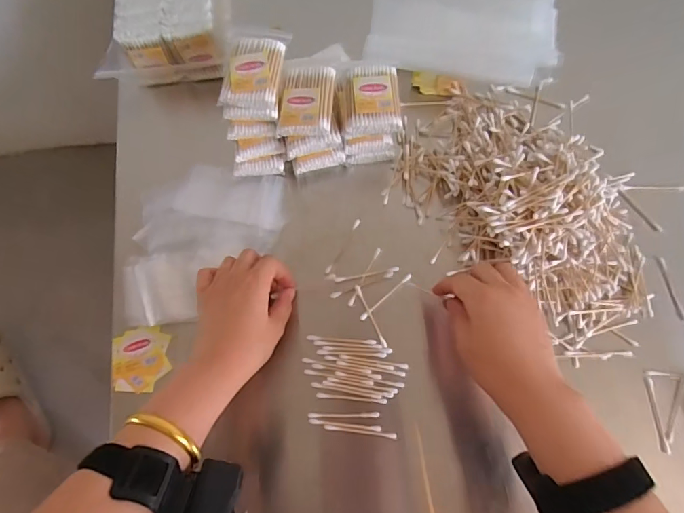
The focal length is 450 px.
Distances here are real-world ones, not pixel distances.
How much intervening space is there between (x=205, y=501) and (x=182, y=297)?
0.216 metres

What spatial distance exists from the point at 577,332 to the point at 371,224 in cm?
24.4

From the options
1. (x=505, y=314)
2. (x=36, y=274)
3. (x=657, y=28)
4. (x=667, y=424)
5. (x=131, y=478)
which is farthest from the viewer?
(x=36, y=274)

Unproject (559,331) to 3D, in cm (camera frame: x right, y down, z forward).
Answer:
(22.8, 7.9, 47.5)

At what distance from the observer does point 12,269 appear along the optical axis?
3.094 feet

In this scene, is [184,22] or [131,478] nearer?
[131,478]

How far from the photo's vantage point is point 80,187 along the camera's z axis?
3.230 feet

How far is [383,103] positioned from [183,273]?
27.3cm

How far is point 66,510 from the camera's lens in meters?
0.269

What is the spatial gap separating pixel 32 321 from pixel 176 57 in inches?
28.19

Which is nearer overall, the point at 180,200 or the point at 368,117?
the point at 368,117

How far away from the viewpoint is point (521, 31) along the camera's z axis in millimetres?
531

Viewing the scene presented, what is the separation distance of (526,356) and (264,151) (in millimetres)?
328

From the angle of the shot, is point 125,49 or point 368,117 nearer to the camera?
point 368,117

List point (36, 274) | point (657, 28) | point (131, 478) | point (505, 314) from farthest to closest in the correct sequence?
point (36, 274) > point (657, 28) > point (505, 314) > point (131, 478)

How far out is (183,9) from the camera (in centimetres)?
50.4

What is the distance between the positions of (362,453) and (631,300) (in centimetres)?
53.6

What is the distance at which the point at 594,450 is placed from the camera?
295 mm

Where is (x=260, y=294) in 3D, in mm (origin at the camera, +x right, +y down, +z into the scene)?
(-75, 35, 417)

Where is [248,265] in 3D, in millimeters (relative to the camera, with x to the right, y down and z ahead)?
(-90, 9, 438)

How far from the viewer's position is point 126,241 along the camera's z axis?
50.5cm

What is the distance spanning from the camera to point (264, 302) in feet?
1.376

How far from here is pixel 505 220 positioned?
442mm
